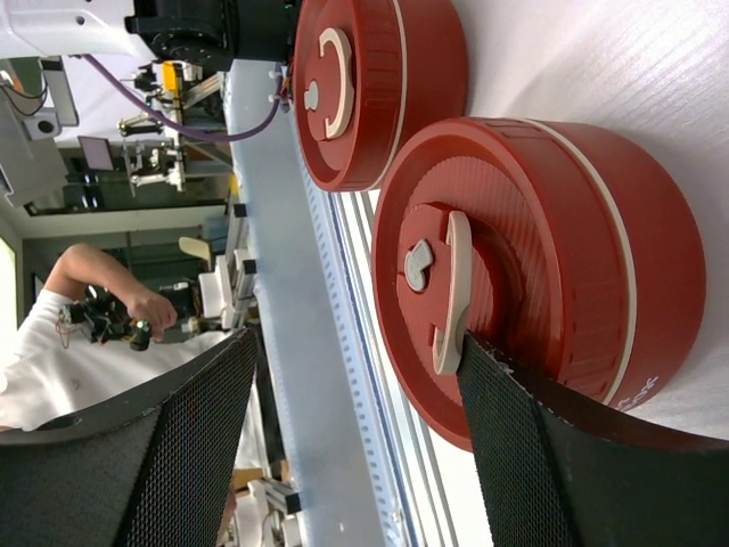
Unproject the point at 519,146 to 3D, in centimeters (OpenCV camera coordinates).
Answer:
(4.2, -3.6, 12.1)

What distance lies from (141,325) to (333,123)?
77.3cm

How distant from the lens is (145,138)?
133.14 inches

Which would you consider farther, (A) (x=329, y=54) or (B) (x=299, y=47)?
(B) (x=299, y=47)

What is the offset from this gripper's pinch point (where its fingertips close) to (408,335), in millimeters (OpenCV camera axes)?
(22, 4, 40)

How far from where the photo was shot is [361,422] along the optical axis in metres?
0.432

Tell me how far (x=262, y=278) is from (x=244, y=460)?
22.17 inches

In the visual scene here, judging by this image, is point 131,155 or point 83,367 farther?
point 131,155

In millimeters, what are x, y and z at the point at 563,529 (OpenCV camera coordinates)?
(33, 41, 73)

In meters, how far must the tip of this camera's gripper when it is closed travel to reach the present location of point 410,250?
0.045

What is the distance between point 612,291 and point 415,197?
8.9cm

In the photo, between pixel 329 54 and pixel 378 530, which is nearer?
pixel 329 54

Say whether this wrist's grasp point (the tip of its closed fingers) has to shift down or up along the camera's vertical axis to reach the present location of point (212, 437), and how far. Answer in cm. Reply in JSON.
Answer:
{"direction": "down", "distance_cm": 1.7}

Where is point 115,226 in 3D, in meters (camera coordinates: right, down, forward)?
(-2.860, -0.588, 5.092)

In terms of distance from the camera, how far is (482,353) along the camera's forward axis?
0.121 m

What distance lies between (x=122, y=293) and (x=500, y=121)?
991mm

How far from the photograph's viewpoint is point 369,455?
0.424m

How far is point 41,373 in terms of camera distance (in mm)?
967

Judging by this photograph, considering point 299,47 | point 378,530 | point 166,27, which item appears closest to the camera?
point 299,47

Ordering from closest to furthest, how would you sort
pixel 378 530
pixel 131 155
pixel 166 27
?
pixel 166 27 < pixel 378 530 < pixel 131 155

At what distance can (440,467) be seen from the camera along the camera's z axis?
1.010ft

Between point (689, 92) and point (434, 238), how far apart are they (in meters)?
0.088

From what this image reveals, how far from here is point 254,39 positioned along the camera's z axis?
0.431m

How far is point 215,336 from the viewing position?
123.5cm

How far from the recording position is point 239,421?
128 millimetres

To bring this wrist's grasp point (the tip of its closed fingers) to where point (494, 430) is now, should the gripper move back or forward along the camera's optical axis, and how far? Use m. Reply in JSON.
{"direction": "back", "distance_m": 0.042}

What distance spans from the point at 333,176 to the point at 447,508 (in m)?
0.234
